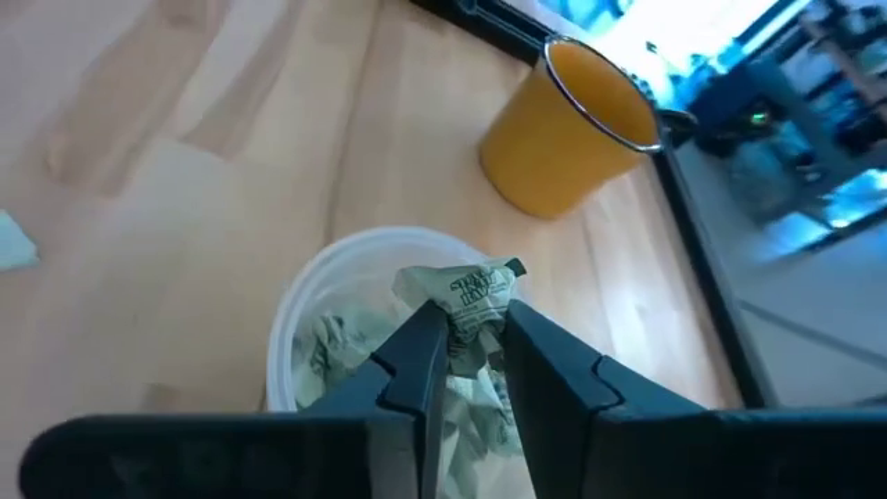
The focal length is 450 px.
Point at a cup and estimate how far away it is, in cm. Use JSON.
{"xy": [571, 136], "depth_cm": 29.6}
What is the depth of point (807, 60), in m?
2.924
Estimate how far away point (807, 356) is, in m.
2.269
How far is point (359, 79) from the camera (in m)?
0.346
